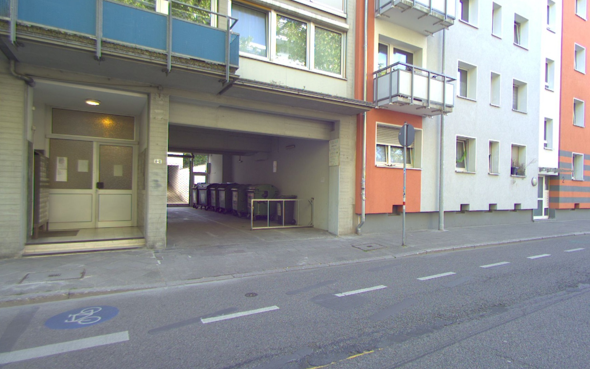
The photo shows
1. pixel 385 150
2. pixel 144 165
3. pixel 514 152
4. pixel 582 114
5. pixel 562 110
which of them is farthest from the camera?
pixel 582 114

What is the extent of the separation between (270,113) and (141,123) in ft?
11.0

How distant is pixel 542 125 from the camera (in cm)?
1638

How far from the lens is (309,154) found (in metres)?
11.7

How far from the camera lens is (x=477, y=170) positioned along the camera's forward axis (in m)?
13.2

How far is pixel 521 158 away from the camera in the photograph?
1496 cm

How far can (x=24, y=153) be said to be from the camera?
22.0 ft

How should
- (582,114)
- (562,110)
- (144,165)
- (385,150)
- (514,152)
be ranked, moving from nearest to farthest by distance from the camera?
(144,165) < (385,150) < (514,152) < (562,110) < (582,114)

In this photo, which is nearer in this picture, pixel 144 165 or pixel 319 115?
pixel 144 165

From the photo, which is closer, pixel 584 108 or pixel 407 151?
pixel 407 151

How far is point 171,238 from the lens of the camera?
8253 mm

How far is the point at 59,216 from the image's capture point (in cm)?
876

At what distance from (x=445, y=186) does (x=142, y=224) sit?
33.4 feet

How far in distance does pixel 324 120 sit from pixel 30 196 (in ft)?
25.0

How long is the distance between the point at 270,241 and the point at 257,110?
138 inches

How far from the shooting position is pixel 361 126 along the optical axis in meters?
10.1

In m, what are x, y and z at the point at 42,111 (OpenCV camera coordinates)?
(-6.31, -1.75, 8.49)

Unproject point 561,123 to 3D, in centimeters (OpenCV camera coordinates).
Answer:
(1361, -298, 1671)

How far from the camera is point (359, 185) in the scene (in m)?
10.2

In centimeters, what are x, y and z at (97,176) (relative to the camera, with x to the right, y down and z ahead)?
(-536, -20, 915)

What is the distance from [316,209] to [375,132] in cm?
315

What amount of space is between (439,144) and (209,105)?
26.3 ft

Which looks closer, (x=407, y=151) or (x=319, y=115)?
(x=319, y=115)
